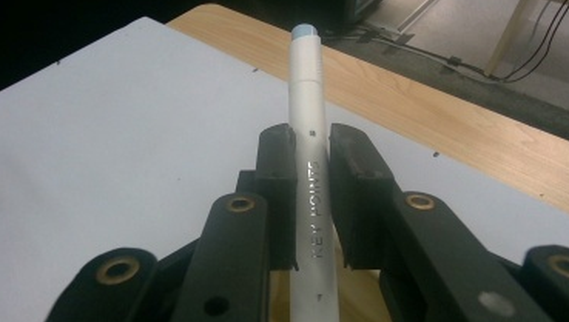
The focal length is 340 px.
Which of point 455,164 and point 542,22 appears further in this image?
point 542,22

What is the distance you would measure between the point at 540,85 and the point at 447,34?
46.9cm

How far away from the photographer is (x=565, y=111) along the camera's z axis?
1.263 metres

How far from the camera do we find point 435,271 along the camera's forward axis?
0.178ft

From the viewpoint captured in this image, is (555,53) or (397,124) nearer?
(397,124)

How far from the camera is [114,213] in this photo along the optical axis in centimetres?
25.4

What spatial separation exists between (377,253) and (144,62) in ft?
1.208

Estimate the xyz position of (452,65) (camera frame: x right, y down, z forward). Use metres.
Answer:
(0.735, -0.418, 1.449)

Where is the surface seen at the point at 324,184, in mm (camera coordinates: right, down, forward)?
(12, 7, 98)

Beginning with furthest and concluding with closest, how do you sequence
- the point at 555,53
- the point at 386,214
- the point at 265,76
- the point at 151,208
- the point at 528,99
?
the point at 555,53
the point at 528,99
the point at 265,76
the point at 151,208
the point at 386,214

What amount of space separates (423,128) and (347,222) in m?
0.272

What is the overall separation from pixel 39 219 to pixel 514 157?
39.7cm

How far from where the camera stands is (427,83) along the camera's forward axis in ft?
4.506

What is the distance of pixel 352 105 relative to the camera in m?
0.346

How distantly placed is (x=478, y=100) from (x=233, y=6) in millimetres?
1070

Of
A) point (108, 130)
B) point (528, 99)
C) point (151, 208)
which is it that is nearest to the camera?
point (151, 208)

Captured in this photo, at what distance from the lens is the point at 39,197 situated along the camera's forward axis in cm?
26.5

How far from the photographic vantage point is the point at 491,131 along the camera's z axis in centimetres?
31.9

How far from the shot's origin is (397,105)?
345 millimetres

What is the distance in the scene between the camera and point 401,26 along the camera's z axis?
1.648 meters

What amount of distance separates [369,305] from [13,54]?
32.81 inches

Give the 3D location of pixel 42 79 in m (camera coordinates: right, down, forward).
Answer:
(-0.265, -0.089, 0.362)

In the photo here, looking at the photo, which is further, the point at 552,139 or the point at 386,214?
the point at 552,139
